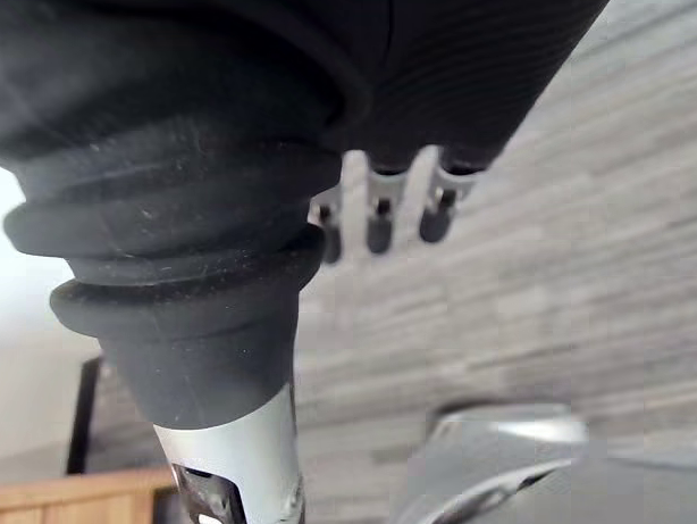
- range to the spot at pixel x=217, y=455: 8 centimeters
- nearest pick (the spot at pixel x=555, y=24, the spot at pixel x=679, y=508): the spot at pixel x=555, y=24
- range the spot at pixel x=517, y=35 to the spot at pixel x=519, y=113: 3 centimeters
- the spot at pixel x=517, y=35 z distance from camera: 6 centimeters
